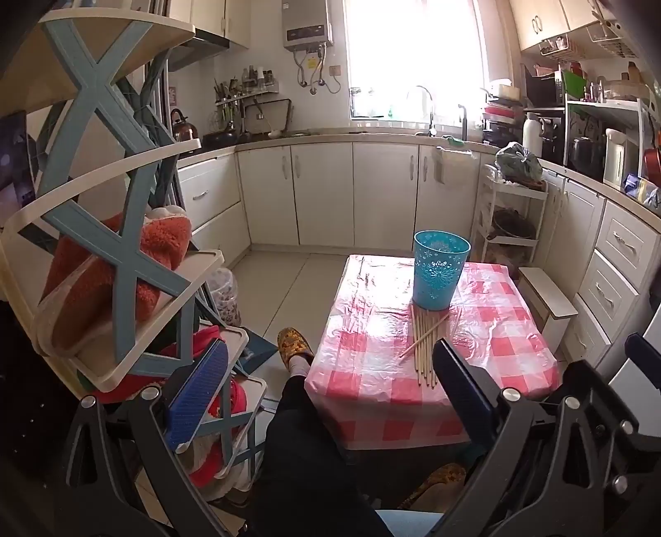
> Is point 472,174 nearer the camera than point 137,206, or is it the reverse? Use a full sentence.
Of point 137,206 and point 472,174, the one nearer the lens is point 137,206.
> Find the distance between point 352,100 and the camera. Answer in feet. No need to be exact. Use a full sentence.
Point 352,100 lies at roughly 5ft from the camera.
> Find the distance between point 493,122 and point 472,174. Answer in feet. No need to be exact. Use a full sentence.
Point 493,122 and point 472,174 are 2ft apart.
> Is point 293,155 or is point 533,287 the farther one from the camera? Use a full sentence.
Out of point 293,155 and point 533,287, the one further from the camera is point 293,155.
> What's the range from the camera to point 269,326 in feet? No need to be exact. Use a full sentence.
The estimated depth of point 269,326 from the camera is 4ft.
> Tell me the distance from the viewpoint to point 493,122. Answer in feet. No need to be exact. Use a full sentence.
Judging by eye, point 493,122 is 4ft from the camera.
